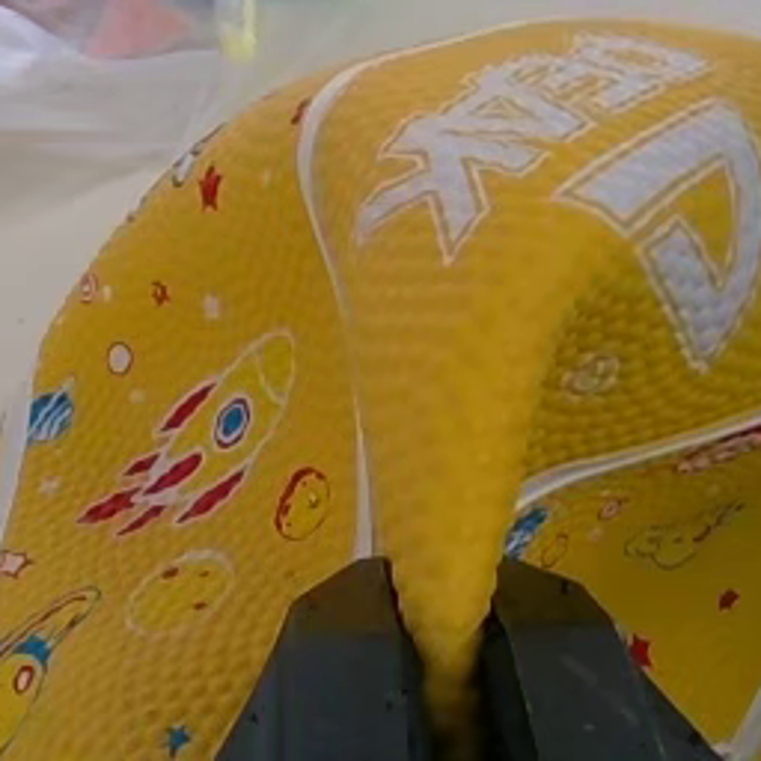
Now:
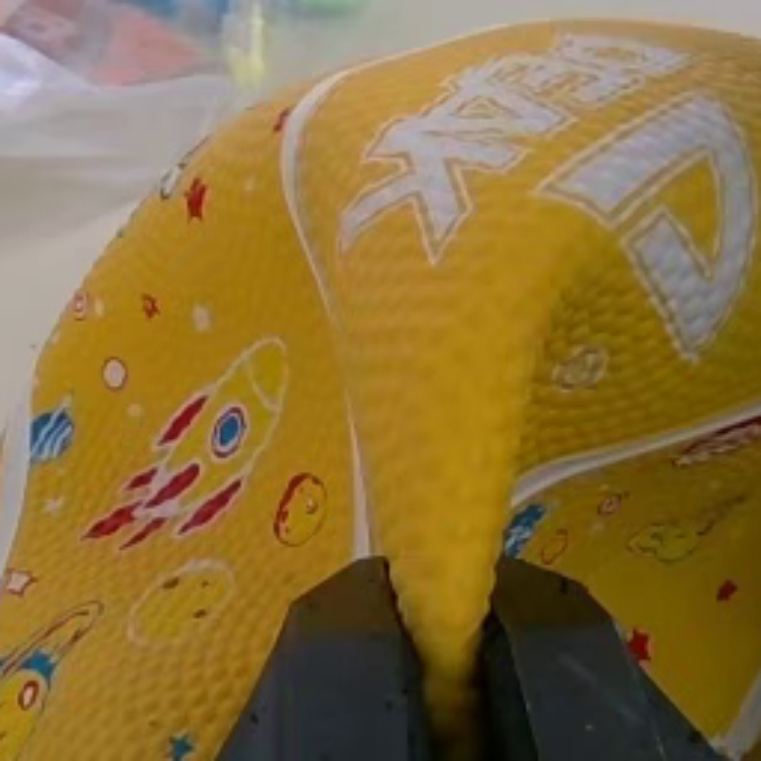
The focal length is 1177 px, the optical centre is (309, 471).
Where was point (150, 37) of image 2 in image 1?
[142, 10]
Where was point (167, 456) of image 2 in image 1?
[169, 443]
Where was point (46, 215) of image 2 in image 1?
[34, 188]
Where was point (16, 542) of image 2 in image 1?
[12, 521]
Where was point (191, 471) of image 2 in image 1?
[193, 459]
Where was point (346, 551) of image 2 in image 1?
[348, 549]
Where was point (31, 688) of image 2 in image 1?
[26, 672]
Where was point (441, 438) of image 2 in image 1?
[454, 436]
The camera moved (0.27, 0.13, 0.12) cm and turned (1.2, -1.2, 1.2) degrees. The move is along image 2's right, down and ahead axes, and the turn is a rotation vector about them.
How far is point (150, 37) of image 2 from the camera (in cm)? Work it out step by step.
Match in image 1: (142, 10)
Lens distortion: small
With the camera's turn undone = (142, 10) rotated by (-1.2, 1.2, -1.2) degrees = (159, 43)
Shift in x = 159 - 150 = 9 px, too small to triangulate
Depth by eye ~ 40.3 cm
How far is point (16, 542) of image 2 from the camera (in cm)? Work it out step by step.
Match in image 1: (12, 521)
Lens distortion: small
With the camera's turn undone = (12, 521) rotated by (-1.2, 1.2, -1.2) degrees = (39, 551)
Shift in x = 39 - 16 = 23 px
Pixels from centre = 39 - 309 = -270 px
Depth = (focal length * move right - pixels from centre * move ahead) / shift = (1177 * 0.27 - (-270) * 0.12) / 23 = (317.79 - (-32.4)) / 23 = 350.19 / 23 = 15.2 cm
